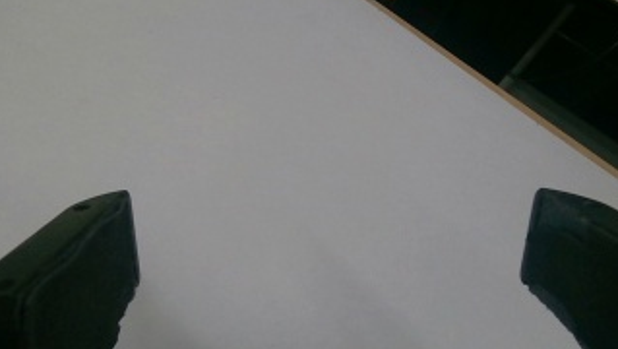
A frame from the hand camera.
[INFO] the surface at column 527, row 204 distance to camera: 27.7 cm
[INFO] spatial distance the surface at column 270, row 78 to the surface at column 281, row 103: 2.6 cm
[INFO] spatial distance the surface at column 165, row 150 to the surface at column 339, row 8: 29.4 cm
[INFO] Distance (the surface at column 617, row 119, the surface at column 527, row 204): 153.3 cm
